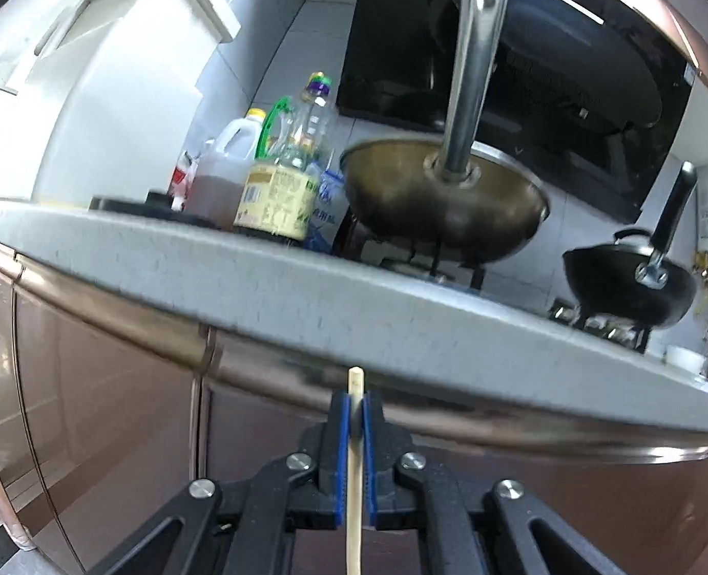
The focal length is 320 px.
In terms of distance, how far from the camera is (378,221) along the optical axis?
16.96 inches

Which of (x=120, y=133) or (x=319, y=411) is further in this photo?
(x=120, y=133)

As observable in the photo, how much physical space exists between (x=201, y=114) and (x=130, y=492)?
2.113 feet

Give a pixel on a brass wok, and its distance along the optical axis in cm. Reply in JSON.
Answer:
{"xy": [443, 197], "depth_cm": 34.4}

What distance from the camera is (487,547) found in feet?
0.17

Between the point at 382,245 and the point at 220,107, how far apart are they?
1.616ft

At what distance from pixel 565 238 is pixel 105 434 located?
38.10 inches

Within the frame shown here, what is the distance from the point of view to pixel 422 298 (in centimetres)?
14.8

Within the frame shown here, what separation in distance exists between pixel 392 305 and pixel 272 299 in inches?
2.29

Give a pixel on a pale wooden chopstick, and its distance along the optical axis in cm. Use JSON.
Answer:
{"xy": [353, 510], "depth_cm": 10.0}

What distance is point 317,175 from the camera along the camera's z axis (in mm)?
455

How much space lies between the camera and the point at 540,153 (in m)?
0.63

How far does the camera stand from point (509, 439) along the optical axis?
156 millimetres

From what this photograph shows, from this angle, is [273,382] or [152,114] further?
[152,114]

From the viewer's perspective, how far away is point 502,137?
630 mm

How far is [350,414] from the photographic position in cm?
11.2

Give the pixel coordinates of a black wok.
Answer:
(627, 284)

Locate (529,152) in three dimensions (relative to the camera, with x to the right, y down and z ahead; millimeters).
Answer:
(426, -341, 635)

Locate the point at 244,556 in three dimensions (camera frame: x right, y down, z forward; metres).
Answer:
(-0.022, 0.052, 0.041)

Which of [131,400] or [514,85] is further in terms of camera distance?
[514,85]
